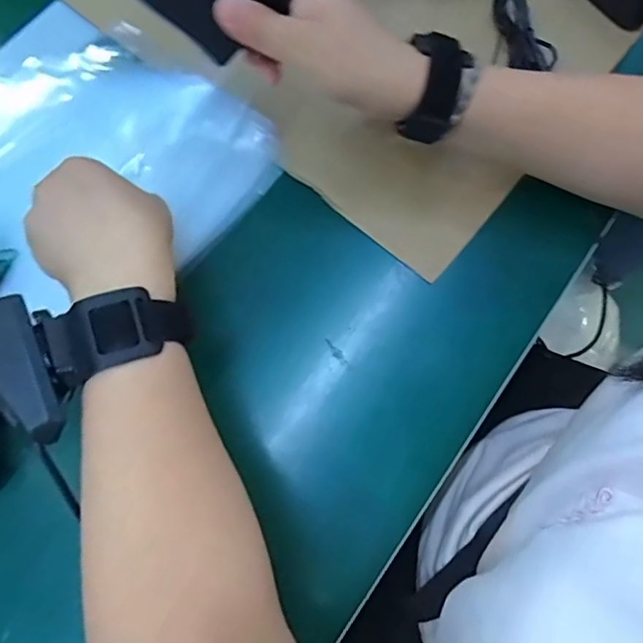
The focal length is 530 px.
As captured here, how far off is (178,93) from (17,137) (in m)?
0.11

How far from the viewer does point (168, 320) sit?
0.28 m

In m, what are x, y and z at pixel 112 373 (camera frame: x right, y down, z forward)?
(-0.096, 0.023, 0.260)

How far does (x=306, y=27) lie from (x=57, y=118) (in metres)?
0.21

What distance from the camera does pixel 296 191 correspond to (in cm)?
37.9

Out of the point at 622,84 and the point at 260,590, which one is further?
the point at 622,84

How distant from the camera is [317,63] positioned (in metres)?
0.28

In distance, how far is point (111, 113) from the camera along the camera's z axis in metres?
0.39

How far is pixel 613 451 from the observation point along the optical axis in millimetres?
231

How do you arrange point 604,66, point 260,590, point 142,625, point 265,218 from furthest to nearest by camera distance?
point 604,66
point 265,218
point 260,590
point 142,625

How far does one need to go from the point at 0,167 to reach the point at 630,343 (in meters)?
1.02

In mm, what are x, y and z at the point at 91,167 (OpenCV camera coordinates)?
(-129, -89, 312)

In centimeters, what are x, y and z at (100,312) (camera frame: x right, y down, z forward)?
(-10.3, -0.6, 26.3)

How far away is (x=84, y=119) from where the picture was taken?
38.7 centimetres

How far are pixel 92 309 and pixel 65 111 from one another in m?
0.20

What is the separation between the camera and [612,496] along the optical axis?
23.1 centimetres

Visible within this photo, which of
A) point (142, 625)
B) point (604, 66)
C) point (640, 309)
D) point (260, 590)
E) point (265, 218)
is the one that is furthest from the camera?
point (640, 309)

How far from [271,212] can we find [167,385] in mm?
161

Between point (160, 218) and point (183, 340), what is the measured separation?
0.256 feet

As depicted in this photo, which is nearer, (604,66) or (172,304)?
(172,304)

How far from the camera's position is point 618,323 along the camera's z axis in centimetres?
101.5

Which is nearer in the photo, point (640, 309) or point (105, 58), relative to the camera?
point (105, 58)

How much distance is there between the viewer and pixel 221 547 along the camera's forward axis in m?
0.25
